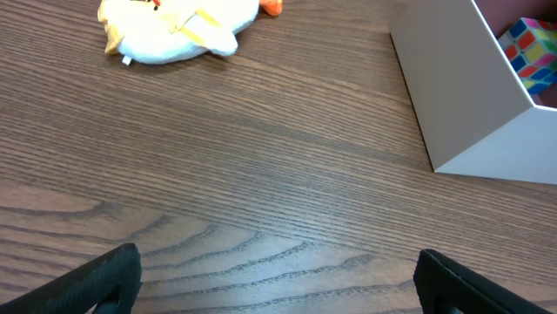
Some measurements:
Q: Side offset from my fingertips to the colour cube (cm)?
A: Right by 26.6 cm.
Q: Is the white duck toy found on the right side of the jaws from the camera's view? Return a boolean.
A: False
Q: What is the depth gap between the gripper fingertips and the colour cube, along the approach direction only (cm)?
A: 25.4 cm.
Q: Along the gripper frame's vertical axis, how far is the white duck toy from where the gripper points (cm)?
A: Up by 6.5 cm.
